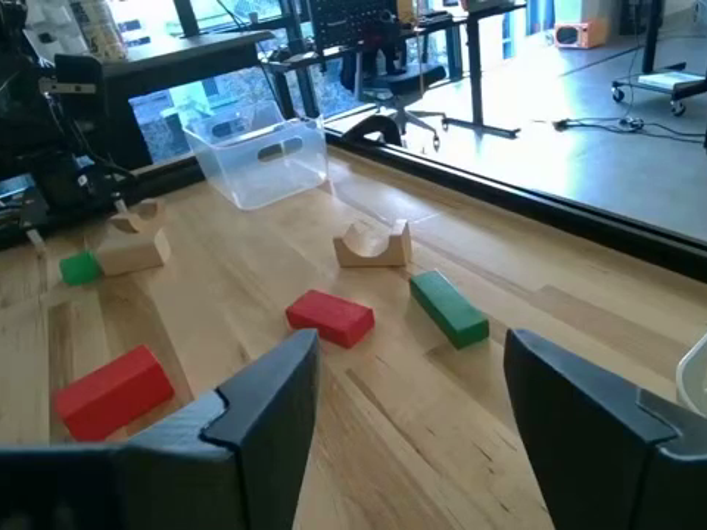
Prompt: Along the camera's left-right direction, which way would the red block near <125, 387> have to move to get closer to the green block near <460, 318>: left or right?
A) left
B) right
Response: B

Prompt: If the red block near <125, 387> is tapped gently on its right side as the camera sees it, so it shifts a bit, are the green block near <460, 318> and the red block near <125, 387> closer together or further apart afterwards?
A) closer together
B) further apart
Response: B

